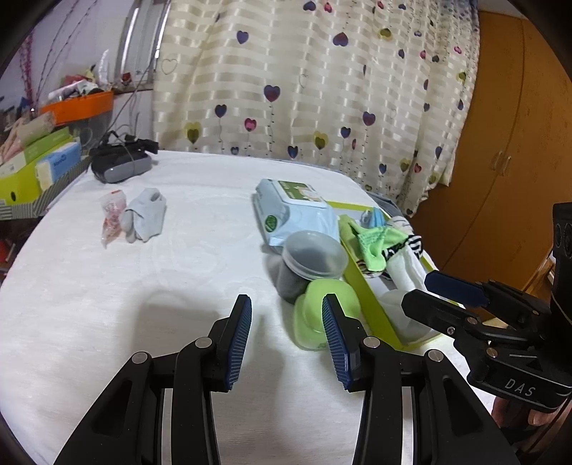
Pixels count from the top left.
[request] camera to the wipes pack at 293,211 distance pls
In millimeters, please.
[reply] 266 millimeters.
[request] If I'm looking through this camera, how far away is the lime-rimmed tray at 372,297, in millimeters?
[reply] 227 millimeters.
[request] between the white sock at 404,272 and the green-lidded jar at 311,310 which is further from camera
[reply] The white sock.
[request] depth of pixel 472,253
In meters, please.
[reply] 0.733 meters.
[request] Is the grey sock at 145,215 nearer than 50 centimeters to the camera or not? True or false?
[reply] True.
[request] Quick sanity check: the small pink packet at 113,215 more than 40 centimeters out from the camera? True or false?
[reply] False.
